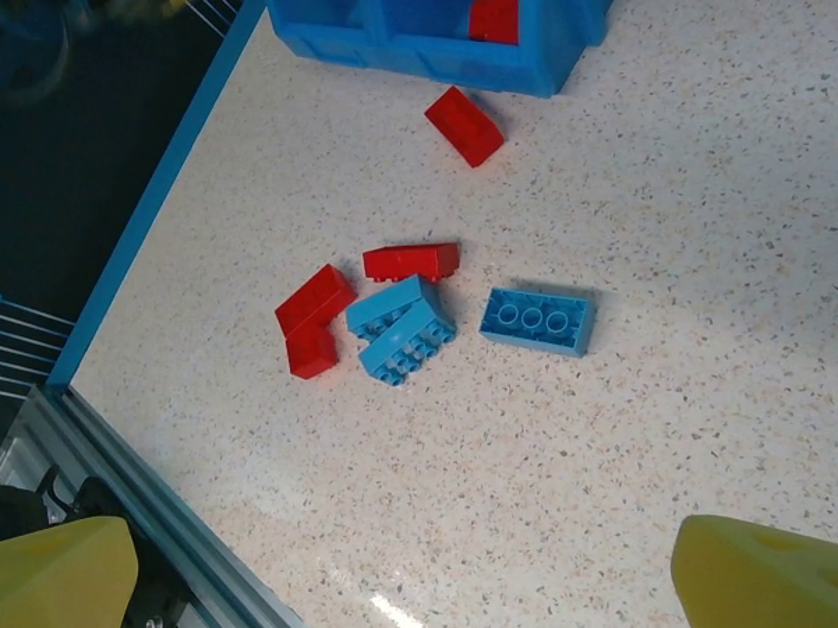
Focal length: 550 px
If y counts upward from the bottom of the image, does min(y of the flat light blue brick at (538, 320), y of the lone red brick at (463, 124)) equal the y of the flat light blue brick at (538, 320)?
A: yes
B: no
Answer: A: yes
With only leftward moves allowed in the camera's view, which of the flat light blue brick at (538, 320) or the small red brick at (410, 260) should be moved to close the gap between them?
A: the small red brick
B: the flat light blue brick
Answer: B: the flat light blue brick
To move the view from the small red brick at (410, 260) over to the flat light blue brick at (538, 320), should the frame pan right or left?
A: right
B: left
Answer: A: right
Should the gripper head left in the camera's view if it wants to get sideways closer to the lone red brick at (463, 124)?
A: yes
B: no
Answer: B: no
